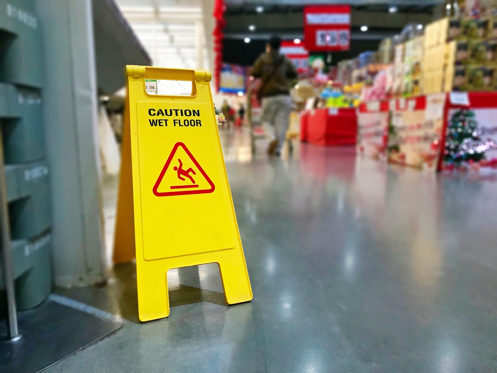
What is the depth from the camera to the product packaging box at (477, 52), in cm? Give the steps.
Edge pixels: (477, 41), (477, 64)
True size across the line of sight ≈ 23.7 cm
Size in the image = 64 - 41 = 23 px
Focal length ≈ 380 px
Distance = focal length * true size / size in the image = 380 * 23.7 / 23 = 391.6 cm
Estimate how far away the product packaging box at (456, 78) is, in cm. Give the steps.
Edge pixels: (450, 65), (450, 91)
True size across the line of sight ≈ 26.6 cm
Size in the image = 91 - 65 = 26 px
Distance = focal length * true size / size in the image = 380 * 26.6 / 26 = 388.8 cm
